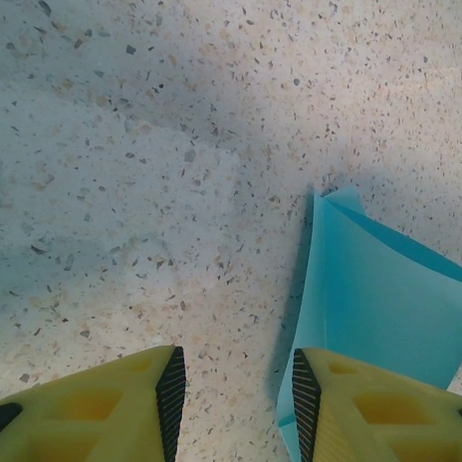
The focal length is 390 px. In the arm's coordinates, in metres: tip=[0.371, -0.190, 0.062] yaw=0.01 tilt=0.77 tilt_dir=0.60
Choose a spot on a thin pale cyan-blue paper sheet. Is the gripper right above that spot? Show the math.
Thin pale cyan-blue paper sheet: pixel (387, 303)
Spot straight below the gripper: (146, 313)
Gap right in the image: about 0.095 m
Gap up in the image: about -0.007 m (measured in the arm's xy plane; from this camera angle, the point appears above the landing spot)
Image right, in the arm's axes = (cos(yaw), sin(yaw)) = (cos(0.01), sin(0.01)) = (1.000, 0.010)
Image up, in the arm's axes = (-sin(yaw), cos(yaw)) = (-0.010, 1.000)
Move = gap right * image right + gap up * image up = 0.095 * (1.000, 0.010) + (-0.007) * (-0.010, 1.000) = (0.095, -0.006) m
Target = tip + move = (0.371, -0.190) + (0.095, -0.006) = (0.466, -0.196) m
Distance to move = sqrt(0.095^2 + (-0.006)^2) = 0.095 m
Lined up (within 0.02 m)? 0.095 >= 0.02, so no
